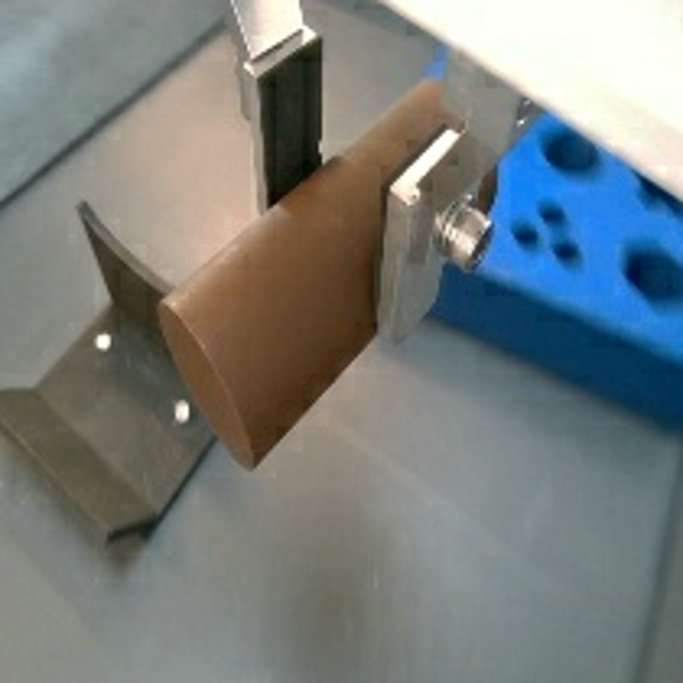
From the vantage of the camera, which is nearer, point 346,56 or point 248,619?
point 248,619

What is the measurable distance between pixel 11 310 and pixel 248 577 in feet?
0.798

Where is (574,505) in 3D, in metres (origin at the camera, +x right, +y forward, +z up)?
(0.139, 0.307, -0.074)

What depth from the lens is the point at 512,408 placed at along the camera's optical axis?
339 mm

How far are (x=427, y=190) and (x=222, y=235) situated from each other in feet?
1.071

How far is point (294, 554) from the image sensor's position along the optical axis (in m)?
0.289

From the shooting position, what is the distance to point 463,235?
0.360 ft

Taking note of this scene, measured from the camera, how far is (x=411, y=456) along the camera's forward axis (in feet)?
1.050

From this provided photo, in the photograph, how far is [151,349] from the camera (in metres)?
0.345

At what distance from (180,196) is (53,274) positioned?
11.2 centimetres

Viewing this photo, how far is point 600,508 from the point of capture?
0.307 metres

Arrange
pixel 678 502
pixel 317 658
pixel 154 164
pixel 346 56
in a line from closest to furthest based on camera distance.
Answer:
pixel 317 658
pixel 678 502
pixel 154 164
pixel 346 56

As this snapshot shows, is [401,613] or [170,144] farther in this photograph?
[170,144]

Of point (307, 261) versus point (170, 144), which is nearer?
point (307, 261)

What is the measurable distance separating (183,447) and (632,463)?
0.280 metres

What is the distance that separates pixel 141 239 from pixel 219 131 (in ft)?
0.394

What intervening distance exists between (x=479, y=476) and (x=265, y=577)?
0.449 feet

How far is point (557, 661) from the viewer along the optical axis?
266mm

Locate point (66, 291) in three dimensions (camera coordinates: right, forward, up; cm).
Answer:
(-21.0, 37.8, 2.9)

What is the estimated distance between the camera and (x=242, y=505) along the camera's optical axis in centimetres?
30.2

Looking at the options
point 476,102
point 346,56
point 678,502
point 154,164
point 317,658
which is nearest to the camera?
point 476,102

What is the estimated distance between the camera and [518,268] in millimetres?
329

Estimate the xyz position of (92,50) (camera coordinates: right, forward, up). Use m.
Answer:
(-0.238, 0.473, 0.209)
